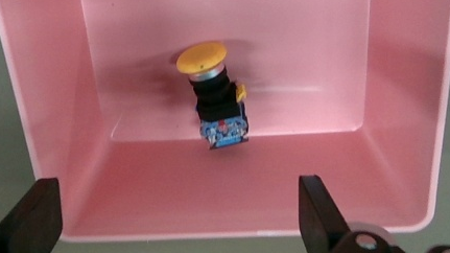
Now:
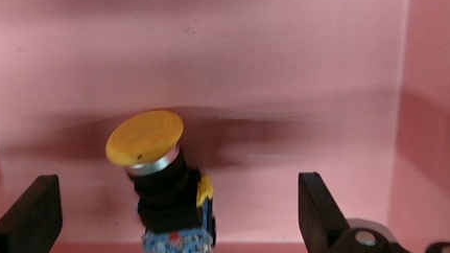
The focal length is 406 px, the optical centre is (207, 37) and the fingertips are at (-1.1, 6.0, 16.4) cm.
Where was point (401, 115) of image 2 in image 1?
[370, 49]
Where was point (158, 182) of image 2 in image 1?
[210, 86]
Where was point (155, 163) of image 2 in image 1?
[208, 73]
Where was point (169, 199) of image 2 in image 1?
[218, 97]
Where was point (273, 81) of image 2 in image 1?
[284, 23]
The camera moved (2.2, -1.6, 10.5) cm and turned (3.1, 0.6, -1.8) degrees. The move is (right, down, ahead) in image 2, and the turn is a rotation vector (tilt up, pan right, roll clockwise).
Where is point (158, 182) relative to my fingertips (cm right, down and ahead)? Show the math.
In image 1: (210, 86)
Lens distortion: small
Without the rotation = (210, 86) rotated by (-3.1, -0.6, 1.8) degrees = (204, 108)
Disparity in y = 108 - 182 = -74 px
Pixels from centre = 108 - 37 = 71 px
Depth = (focal length * move down - pixels from centre * move ahead) / disparity = (406 * (-1.6) - 71 * 10.5) / (-74) = (-649.6 - 745.5) / (-74) = -1395.1 / (-74) = 18.9 cm
Right of the camera = (x - centre x) * depth / focal length = (158 - 207) * 18.9 / 406 = -2.3 cm
Down from the camera = (y - centre y) * depth / focal length = (182 - 37) * 18.9 / 406 = 6.8 cm
Offset = (right, down, depth) - fingertips = (-2.3, 6.8, 18.9) - (-1.1, 6.0, 16.4) = (-1.2, 0.8, 2.5) cm
Would closing now pinch that exact spot? no
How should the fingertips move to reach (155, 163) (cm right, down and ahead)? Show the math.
In image 1: (208, 73)
Lens distortion: small
Without the rotation = (208, 73) rotated by (-3.1, -0.6, 1.8) degrees = (202, 95)
Disparity in y = 95 - 163 = -68 px
Pixels from centre = 95 - 37 = 58 px
Depth = (focal length * move down - pixels from centre * move ahead) / disparity = (406 * (-1.6) - 58 * 10.5) / (-68) = (-649.6 - 609) / (-68) = -1258.6 / (-68) = 18.5 cm
Right of the camera = (x - centre x) * depth / focal length = (155 - 207) * 18.5 / 406 = -2.4 cm
Down from the camera = (y - centre y) * depth / focal length = (163 - 37) * 18.5 / 406 = 5.7 cm
Offset = (right, down, depth) - fingertips = (-2.4, 5.7, 18.5) - (-1.1, 6.0, 16.4) = (-1.3, -0.3, 2.1) cm
Would closing now pinch that exact spot? no
